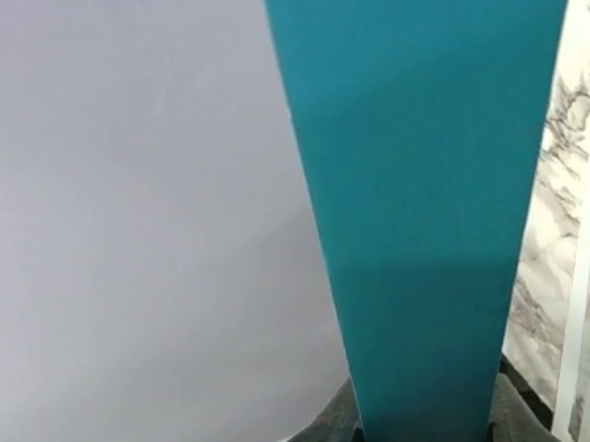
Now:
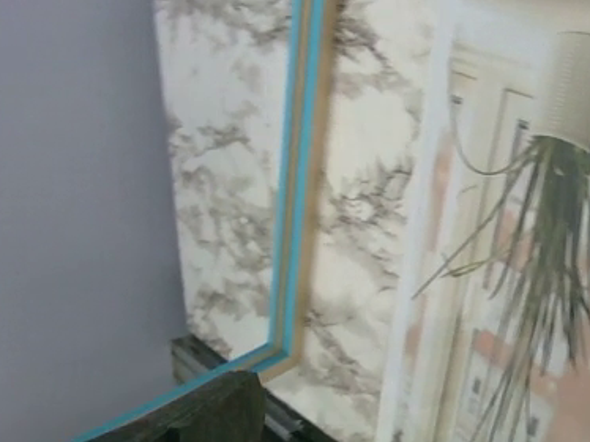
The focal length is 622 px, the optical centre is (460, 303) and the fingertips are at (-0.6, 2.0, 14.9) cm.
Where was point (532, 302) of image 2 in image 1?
out of view
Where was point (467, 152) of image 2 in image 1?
out of view
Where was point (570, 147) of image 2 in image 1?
out of view
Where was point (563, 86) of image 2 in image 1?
out of view
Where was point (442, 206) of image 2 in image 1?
out of view
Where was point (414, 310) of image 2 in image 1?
out of view
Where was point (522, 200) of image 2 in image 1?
out of view
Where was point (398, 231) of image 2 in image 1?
[580, 169]
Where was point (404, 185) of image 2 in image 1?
[587, 113]
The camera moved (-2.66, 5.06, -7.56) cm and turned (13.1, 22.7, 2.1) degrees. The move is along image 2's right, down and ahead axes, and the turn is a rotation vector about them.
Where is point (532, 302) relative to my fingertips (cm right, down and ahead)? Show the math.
In image 1: out of view, so can't triangulate
Estimated depth ≈ 30.9 cm
Right of the camera = (x − centre x) × depth / focal length = (532 − 460) × 30.9 / 622 = 3.6 cm
Down from the camera = (y − centre y) × depth / focal length = (302 − 303) × 30.9 / 622 = 0.0 cm
From the fingertips = (right, down, depth) − fingertips = (3.6, 0.0, 30.9) − (-0.6, 2.0, 14.9) = (4.2, -2.0, 16.0) cm
Would closing now pinch that exact spot? no
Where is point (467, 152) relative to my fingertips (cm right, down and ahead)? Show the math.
In image 1: out of view, so can't triangulate
Estimated depth ≈ 32.0 cm
Right of the camera = (x − centre x) × depth / focal length = (467 − 460) × 32.0 / 622 = 0.4 cm
Down from the camera = (y − centre y) × depth / focal length = (152 − 303) × 32.0 / 622 = -7.8 cm
From the fingertips = (right, down, depth) − fingertips = (0.4, -7.8, 32.0) − (-0.6, 2.0, 14.9) = (1.0, -9.8, 17.1) cm
Would closing now pinch that exact spot? no
